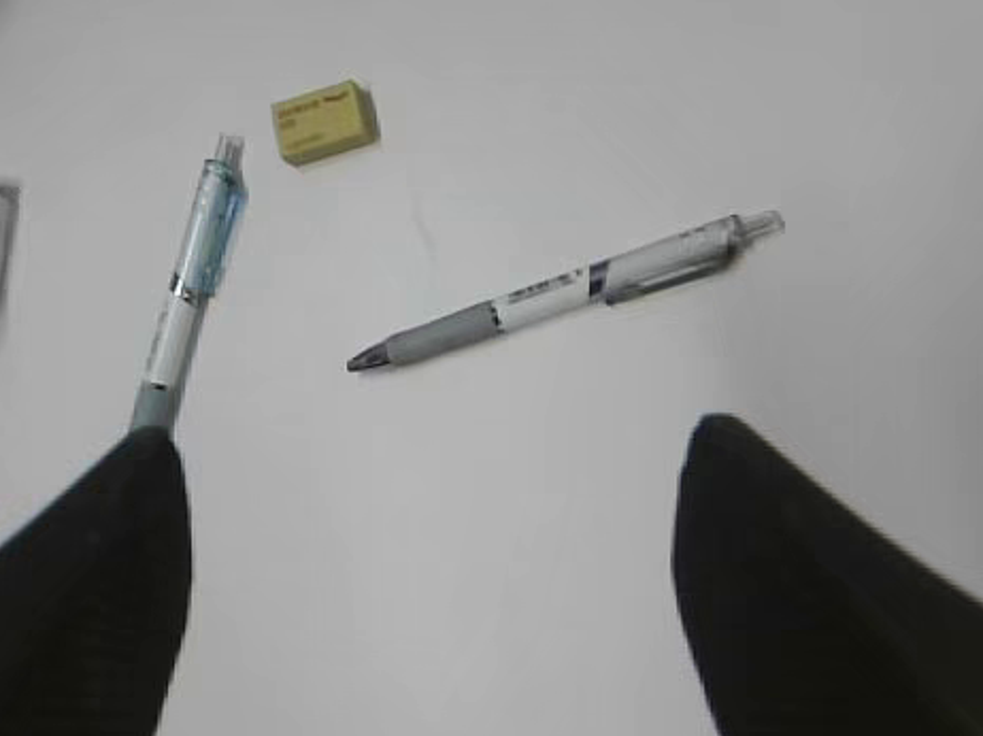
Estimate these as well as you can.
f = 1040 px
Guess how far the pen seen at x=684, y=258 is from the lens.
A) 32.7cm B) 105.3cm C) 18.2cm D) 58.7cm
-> A
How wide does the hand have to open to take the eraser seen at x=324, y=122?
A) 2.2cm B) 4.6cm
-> A
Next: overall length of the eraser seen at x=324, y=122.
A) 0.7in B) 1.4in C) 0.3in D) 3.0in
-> B
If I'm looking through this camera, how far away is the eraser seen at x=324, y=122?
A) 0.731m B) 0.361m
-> B
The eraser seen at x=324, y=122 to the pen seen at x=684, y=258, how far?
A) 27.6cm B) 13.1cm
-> B
